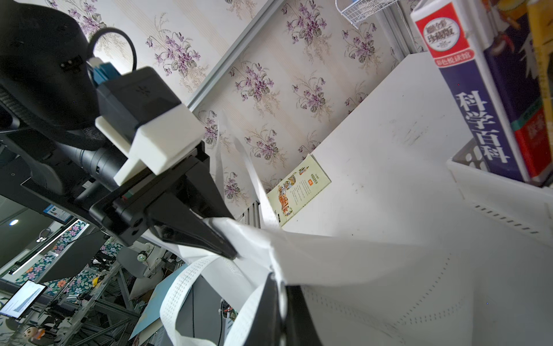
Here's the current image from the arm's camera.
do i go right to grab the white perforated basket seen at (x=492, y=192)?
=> yes
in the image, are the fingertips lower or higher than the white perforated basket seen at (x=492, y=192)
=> lower
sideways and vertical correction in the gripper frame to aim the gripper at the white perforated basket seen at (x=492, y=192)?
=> 23.1 centimetres to the right; 2.5 centimetres down
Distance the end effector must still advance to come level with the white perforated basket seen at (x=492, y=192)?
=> 11.8 centimetres
